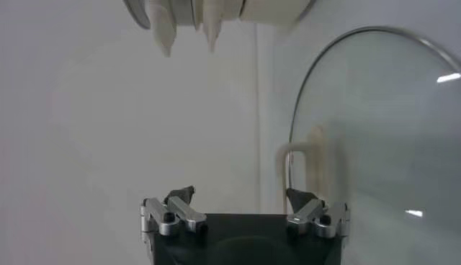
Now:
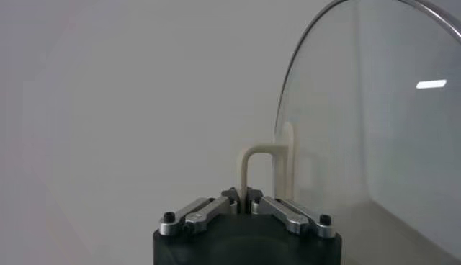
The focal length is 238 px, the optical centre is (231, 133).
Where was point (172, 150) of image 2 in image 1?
[82, 170]
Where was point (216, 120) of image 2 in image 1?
[127, 144]
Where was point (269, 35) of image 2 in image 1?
[181, 72]
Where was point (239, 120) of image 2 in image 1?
[149, 145]
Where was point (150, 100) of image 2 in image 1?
[64, 119]
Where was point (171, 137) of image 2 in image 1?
[82, 156]
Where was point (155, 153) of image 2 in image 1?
[65, 172]
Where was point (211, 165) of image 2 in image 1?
[120, 186]
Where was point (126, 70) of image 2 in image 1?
[40, 88]
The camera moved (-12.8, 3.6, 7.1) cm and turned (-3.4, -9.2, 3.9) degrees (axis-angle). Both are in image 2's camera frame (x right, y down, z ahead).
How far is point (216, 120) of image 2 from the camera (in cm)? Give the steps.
Match in image 1: (127, 144)
Lens distortion: small
With the camera's turn undone = (127, 144) rotated by (3.4, 9.2, -3.9) degrees = (170, 135)
Disparity in x = 170 - 216 = -46 px
Pixels from centre = 170 - 231 = -61 px
Depth = (focal length * move right - pixels from centre * move ahead) / disparity = (238 * (-12.8) - (-61) * 7.1) / (-46) = (-3046.4 - (-433.1)) / (-46) = -2613.3 / (-46) = 56.8 cm
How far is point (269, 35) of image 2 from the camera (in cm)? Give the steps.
Match in image 1: (181, 72)
Lens distortion: small
With the camera's turn undone = (181, 72) rotated by (3.4, 9.2, -3.9) degrees = (215, 60)
Disparity in x = 215 - 269 = -54 px
Pixels from centre = 215 - 231 = -16 px
Depth = (focal length * move right - pixels from centre * move ahead) / disparity = (238 * (-12.8) - (-16) * 7.1) / (-54) = (-3046.4 - (-113.6)) / (-54) = -2932.8 / (-54) = 54.3 cm
